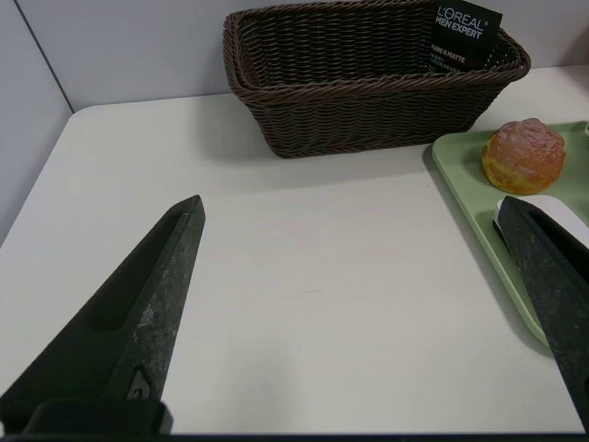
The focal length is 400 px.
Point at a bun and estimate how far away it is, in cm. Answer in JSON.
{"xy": [523, 155], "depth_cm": 35.9}
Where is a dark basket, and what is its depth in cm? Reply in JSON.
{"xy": [334, 85], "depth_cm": 35.1}
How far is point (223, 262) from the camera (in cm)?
34.0
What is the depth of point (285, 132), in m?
0.397
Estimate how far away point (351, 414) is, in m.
0.253
